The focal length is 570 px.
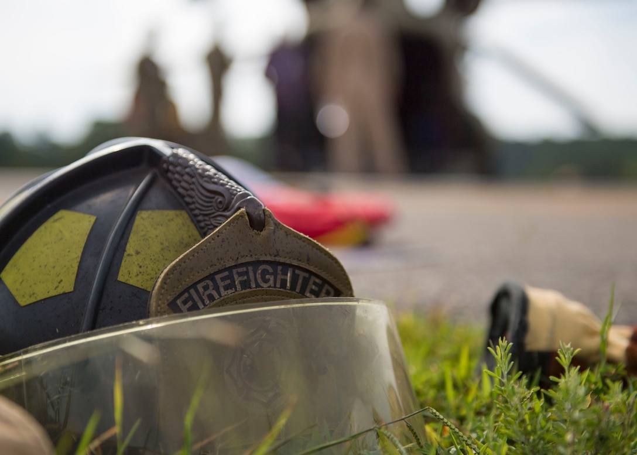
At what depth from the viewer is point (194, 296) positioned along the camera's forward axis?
830 millimetres

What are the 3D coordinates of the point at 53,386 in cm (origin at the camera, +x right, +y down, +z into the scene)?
(-34, 21, 75)

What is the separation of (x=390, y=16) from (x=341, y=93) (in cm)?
305

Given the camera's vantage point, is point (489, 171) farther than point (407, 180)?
Yes

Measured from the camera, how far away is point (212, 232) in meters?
0.84

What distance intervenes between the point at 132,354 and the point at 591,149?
19899 millimetres

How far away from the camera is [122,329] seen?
741mm

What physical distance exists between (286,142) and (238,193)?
53.7 feet

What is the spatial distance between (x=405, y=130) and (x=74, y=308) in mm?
16723

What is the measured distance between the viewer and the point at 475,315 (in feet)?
8.73

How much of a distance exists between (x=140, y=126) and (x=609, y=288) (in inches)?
433

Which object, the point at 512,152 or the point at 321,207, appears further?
the point at 512,152

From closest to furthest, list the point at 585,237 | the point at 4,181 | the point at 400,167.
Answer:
the point at 585,237
the point at 4,181
the point at 400,167

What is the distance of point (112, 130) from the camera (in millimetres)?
21016

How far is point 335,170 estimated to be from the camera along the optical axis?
1522cm

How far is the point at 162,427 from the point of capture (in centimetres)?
71

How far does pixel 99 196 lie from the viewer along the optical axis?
0.99 meters

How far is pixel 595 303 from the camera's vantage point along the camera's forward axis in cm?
277

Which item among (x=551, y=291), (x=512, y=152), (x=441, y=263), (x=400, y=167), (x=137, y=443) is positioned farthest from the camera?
(x=512, y=152)

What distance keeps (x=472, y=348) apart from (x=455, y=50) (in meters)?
15.5

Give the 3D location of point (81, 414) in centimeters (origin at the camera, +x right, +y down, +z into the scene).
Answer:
(-30, 24, 73)

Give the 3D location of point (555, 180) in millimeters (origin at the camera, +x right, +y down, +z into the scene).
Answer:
(5491, -1100, 13312)

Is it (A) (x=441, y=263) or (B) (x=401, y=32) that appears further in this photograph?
(B) (x=401, y=32)
